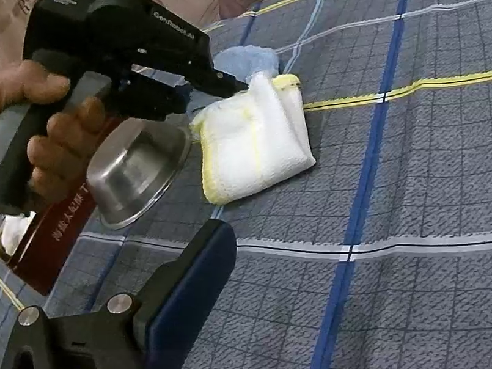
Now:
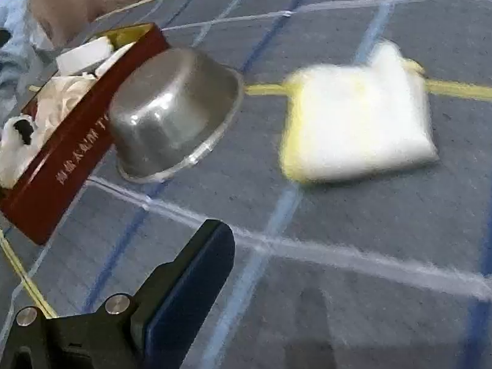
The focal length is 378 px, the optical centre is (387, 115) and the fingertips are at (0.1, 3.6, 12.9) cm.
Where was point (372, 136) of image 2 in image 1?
[261, 153]
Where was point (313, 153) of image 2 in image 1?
[221, 177]
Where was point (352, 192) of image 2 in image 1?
[257, 200]
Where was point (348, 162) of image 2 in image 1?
[247, 178]
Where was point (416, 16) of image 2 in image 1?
[317, 51]
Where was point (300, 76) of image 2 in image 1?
[200, 116]
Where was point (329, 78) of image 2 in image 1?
[223, 113]
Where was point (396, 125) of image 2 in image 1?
[276, 138]
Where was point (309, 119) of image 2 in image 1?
[213, 151]
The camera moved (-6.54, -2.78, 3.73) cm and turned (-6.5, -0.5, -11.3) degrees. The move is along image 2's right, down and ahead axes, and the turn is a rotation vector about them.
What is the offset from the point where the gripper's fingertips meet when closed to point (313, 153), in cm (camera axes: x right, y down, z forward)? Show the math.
Match in image 1: (221, 177)
Lens distortion: too large to triangulate
Estimated depth ≈ 17.5 cm
Right of the camera = (x - centre x) · depth / focal length = (313 - 387) · 17.5 / 378 = -3.4 cm
Down from the camera = (y - centre y) · depth / focal length = (153 - 115) · 17.5 / 378 = 1.8 cm
Offset = (right, down, depth) - fingertips = (-3.4, 1.8, 17.5) - (0.1, 3.6, 12.9) = (-3.5, -1.8, 4.6) cm
Between the fingers? no
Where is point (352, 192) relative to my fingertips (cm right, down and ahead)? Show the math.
Match in image 1: (257, 200)
Lens distortion: too large to triangulate
Estimated depth ≈ 18.0 cm
Right of the camera = (x - centre x) · depth / focal length = (352 - 387) · 18.0 / 378 = -1.7 cm
Down from the camera = (y - centre y) · depth / focal length = (192 - 115) · 18.0 / 378 = 3.7 cm
Offset = (right, down, depth) - fingertips = (-1.7, 3.7, 18.0) - (0.1, 3.6, 12.9) = (-1.8, 0.1, 5.1) cm
Between the fingers? no
